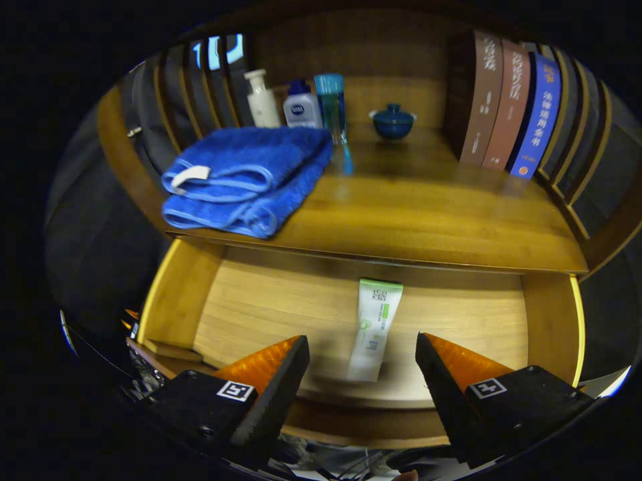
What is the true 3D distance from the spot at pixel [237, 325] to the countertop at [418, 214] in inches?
My estimate is 11.4 inches.
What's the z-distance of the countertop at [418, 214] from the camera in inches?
7.7 inches or so.
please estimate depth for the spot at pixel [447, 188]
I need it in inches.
Close to 8.5 inches.
